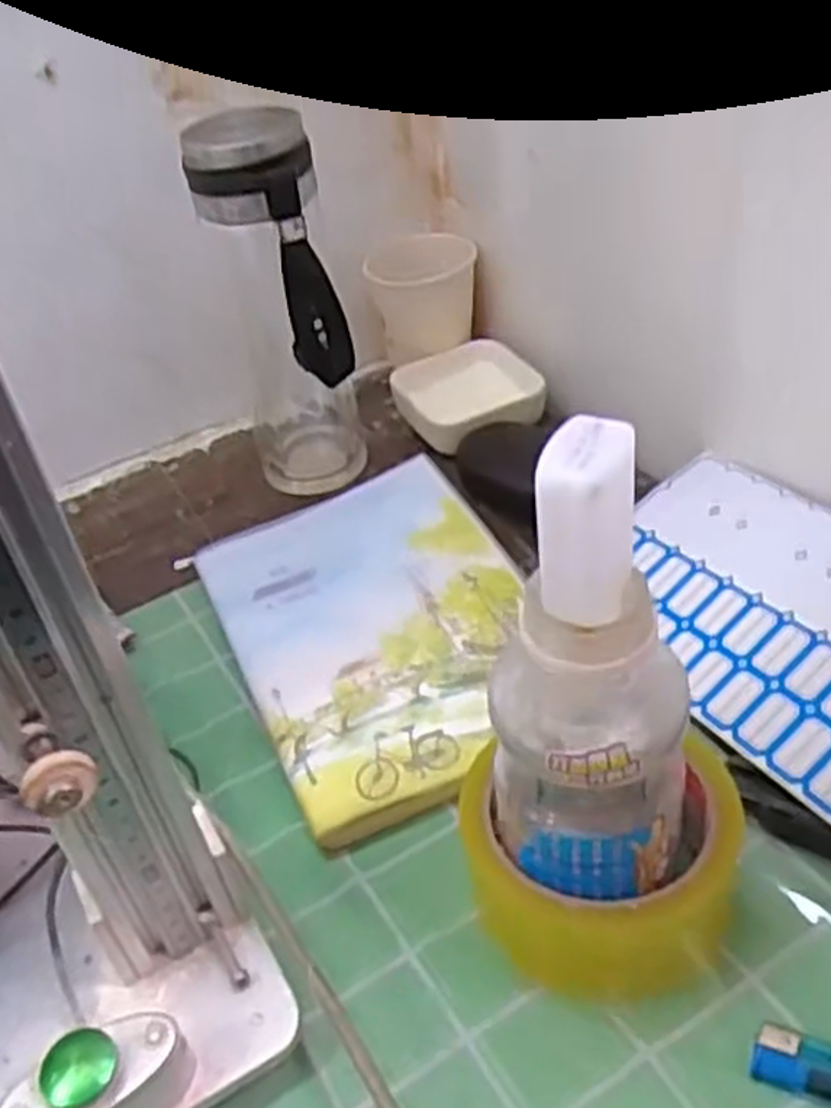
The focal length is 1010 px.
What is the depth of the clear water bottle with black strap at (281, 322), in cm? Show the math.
Opposite edges: (234, 106), (335, 490)
Physical size ≈ 22.8 cm
Size in the image = √((335 − 234)² + (490 − 106)²) = 397 px
Distance = focal length × physical size / size in the image = 1010 × 22.8 / 397 = 58.0 cm
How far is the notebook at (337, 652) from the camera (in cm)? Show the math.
Opposite edges: (324, 499), (453, 797)
Physical size ≈ 15.8 cm
Size in the image = √((453 − 324)² + (797 − 499)²) = 325 px
Distance = focal length × physical size / size in the image = 1010 × 15.8 / 325 = 49.1 cm
